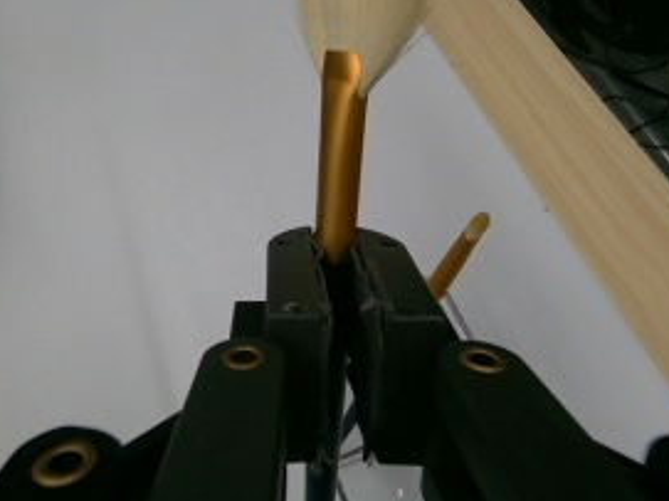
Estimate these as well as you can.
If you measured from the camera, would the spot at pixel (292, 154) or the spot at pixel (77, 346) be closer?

spot at pixel (77, 346)

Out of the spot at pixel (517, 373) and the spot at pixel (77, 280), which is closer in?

spot at pixel (517, 373)

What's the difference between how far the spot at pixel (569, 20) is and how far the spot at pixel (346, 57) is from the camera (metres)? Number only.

1.389

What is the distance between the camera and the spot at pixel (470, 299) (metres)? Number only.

0.303

